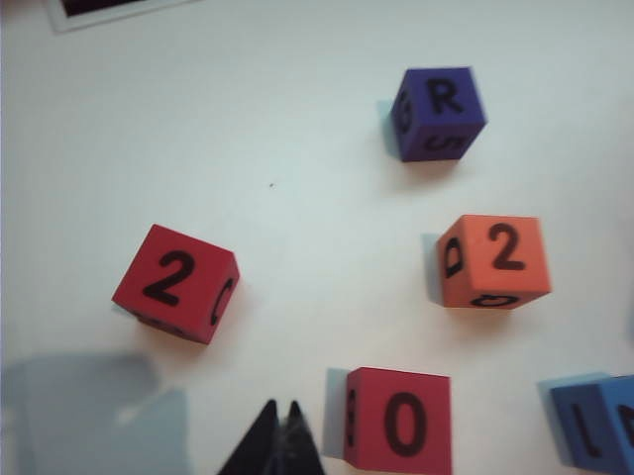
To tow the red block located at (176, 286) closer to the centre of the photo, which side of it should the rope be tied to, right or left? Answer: Right
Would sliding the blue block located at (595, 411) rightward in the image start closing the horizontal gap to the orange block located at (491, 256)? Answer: No
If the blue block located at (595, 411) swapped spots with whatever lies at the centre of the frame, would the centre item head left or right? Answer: Right
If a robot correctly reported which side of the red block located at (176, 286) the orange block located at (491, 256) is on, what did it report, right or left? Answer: Right
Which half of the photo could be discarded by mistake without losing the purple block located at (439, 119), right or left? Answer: Left
